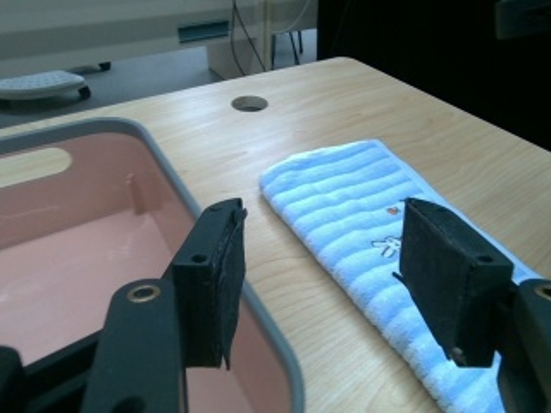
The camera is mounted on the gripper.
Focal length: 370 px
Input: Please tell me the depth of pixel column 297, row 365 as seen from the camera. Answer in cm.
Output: About 14.5 cm.
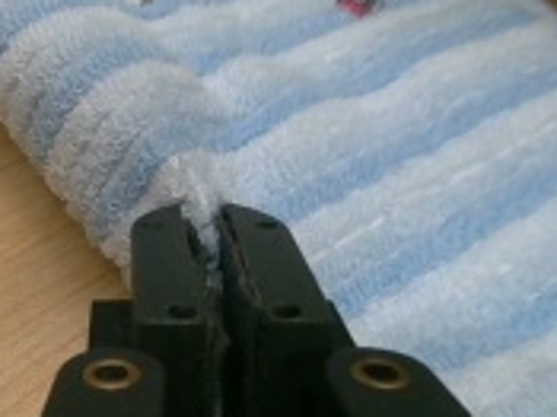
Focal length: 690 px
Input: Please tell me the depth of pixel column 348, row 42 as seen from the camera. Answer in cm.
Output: About 15.9 cm.
